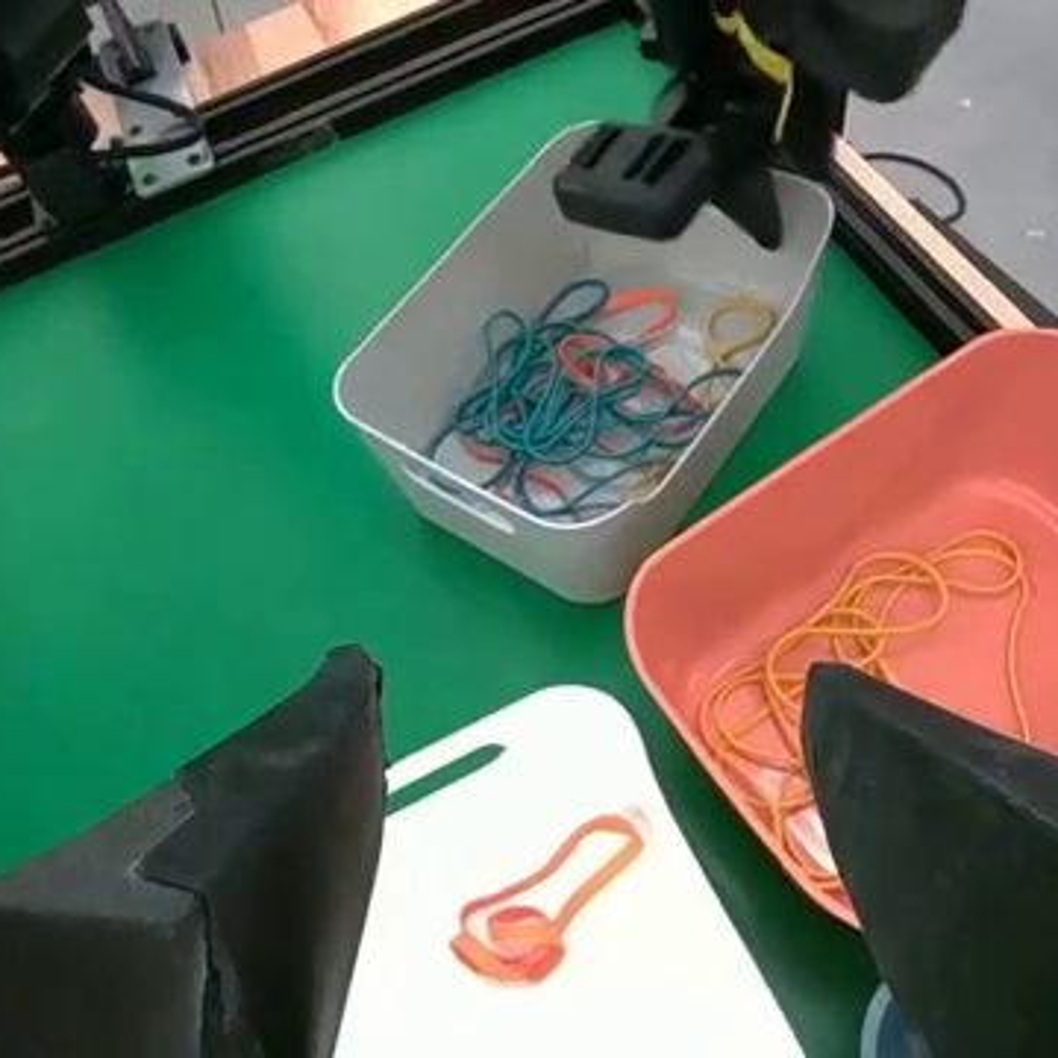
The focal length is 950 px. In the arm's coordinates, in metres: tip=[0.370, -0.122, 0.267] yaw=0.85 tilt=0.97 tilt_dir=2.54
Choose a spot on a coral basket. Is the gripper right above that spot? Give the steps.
Coral basket: at (1003, 636)
Going straight down, the gripper lands at: (682, 1016)
Gap right in the picture ≈ 0.137 m
Gap up in the picture ≈ 0.128 m
Picture right, in the arm's axes = (cos(yaw), sin(yaw)) = (cos(0.85), sin(0.85)) = (0.660, 0.751)
Picture up, in the arm's axes = (-sin(yaw), cos(yaw)) = (-0.751, 0.660)
Move = gap right * picture right + gap up * picture up = 0.137 * (0.660, 0.751) + 0.128 * (-0.751, 0.660) = (-0.006, 0.187) m
New position = tip + move = (0.370, -0.122) + (-0.006, 0.187) = (0.364, 0.065) m
Distance to move = sqrt((-0.006)^2 + 0.187^2) = 0.187 m
Lined up (within 0.02 m)? 0.187 >= 0.02, so no
